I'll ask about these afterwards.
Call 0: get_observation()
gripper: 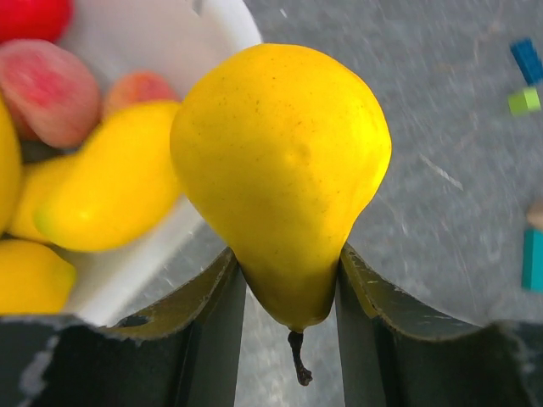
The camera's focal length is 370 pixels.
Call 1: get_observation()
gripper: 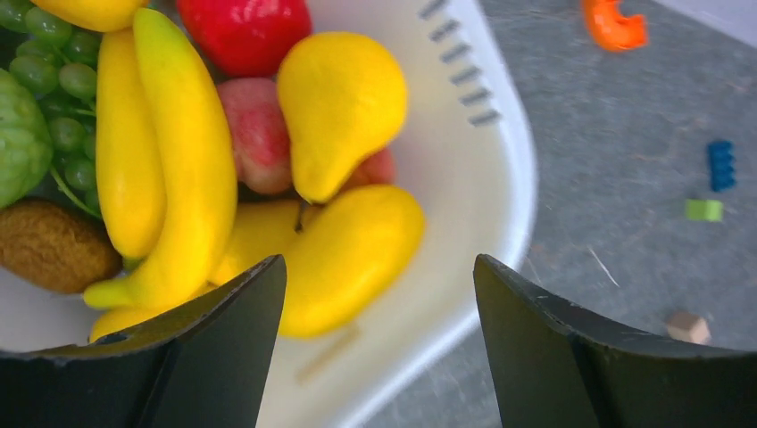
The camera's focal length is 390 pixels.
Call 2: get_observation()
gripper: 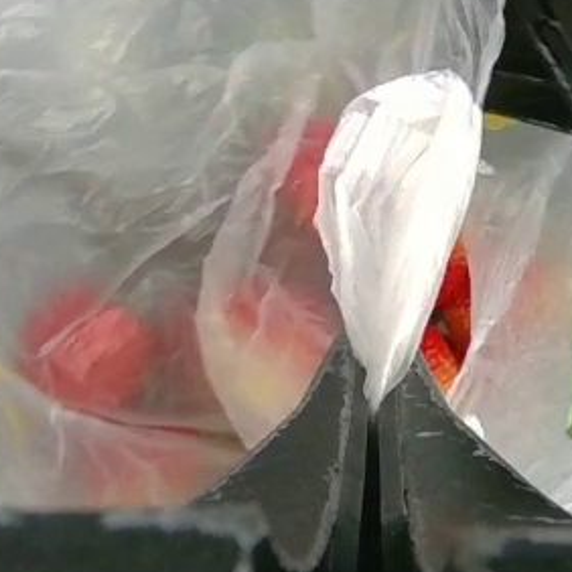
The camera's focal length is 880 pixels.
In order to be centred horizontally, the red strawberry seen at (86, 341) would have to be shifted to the right.
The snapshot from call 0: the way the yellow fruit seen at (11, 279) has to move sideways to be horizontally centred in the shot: right.
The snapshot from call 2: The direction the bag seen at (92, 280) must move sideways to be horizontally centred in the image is right.
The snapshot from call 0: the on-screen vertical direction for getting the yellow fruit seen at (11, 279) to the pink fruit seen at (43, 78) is up
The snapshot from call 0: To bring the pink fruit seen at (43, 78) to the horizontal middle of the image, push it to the right.
